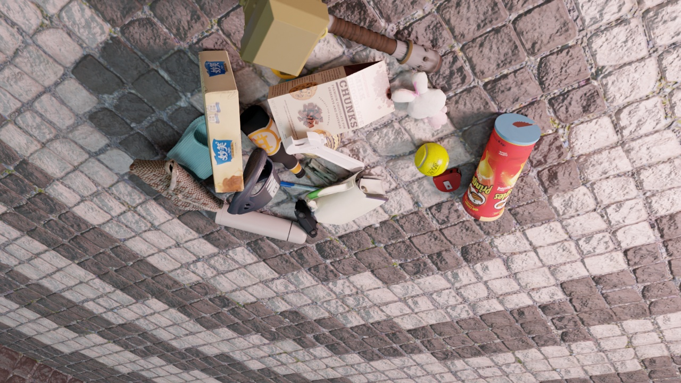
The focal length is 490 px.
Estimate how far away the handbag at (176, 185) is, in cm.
106.4
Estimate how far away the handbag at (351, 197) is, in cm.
103.2
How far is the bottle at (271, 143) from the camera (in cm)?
99.2
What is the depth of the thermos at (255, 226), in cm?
119.9
